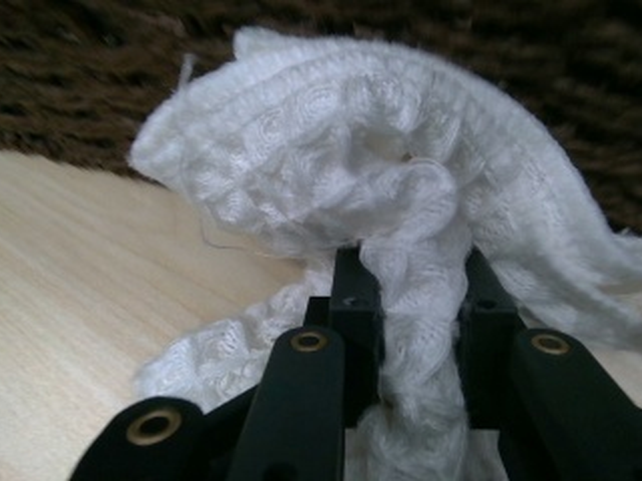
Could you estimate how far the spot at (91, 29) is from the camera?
The camera is 0.095 m from the spot at (91, 29).

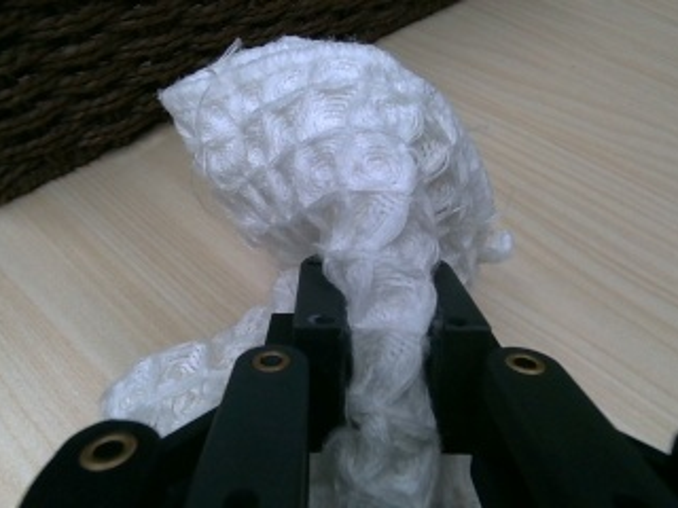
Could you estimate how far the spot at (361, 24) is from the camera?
The camera is 0.253 m from the spot at (361, 24).

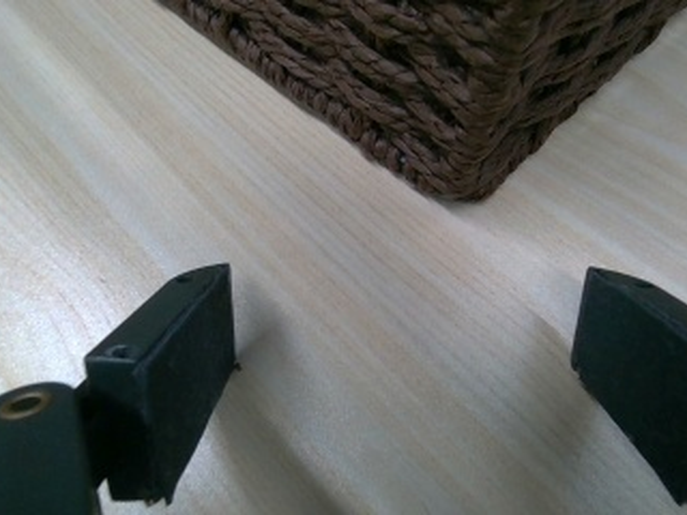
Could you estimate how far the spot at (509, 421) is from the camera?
The camera is 0.096 m from the spot at (509, 421).

